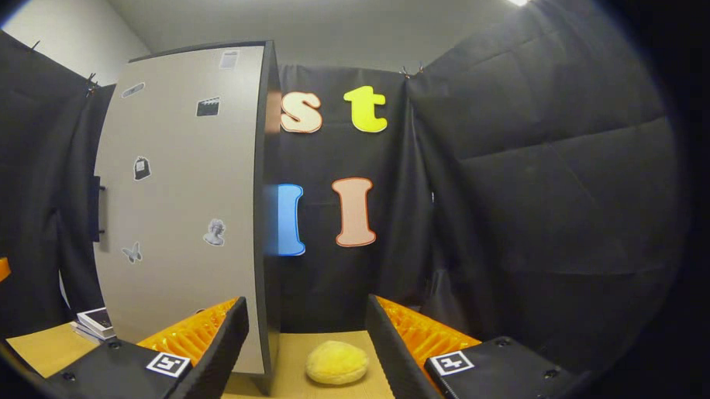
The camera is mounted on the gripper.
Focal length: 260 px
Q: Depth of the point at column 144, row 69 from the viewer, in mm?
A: 122 millimeters
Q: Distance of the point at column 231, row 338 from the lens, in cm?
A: 9.2 centimeters
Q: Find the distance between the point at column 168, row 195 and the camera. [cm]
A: 12.8 centimeters
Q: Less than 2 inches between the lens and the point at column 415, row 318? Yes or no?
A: no
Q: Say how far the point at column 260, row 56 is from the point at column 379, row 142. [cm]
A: 29.8 centimeters
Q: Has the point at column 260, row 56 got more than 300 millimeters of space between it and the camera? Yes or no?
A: no
